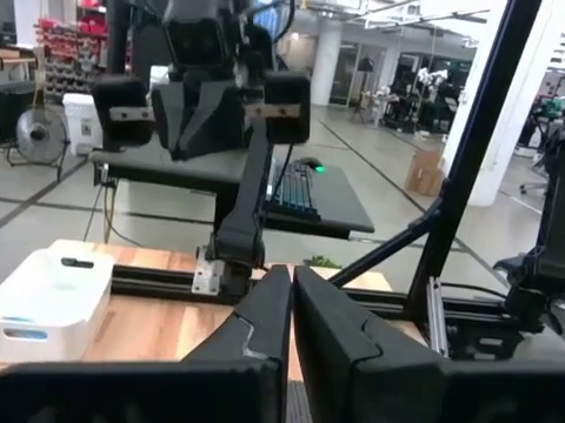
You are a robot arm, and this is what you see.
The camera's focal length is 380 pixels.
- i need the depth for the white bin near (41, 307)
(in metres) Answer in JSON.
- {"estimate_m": 0.610}
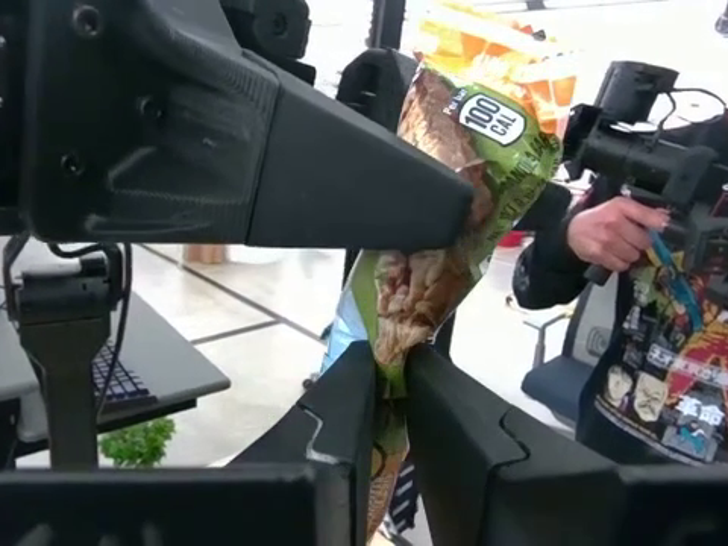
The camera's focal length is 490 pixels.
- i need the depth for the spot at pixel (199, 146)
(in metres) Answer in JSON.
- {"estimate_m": 0.084}
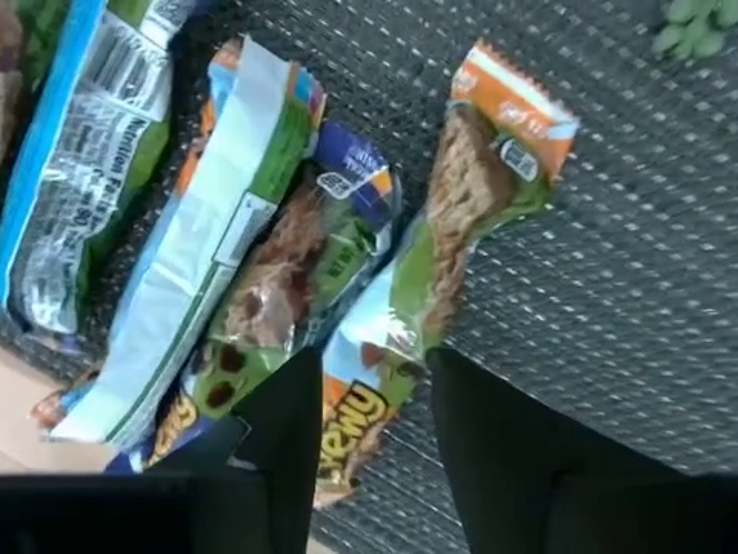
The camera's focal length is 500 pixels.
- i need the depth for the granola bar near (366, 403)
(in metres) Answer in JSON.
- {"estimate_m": 0.136}
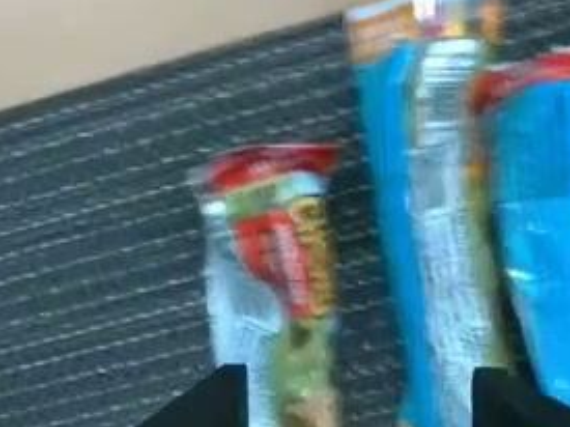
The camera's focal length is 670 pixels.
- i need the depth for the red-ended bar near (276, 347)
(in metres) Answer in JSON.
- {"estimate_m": 0.188}
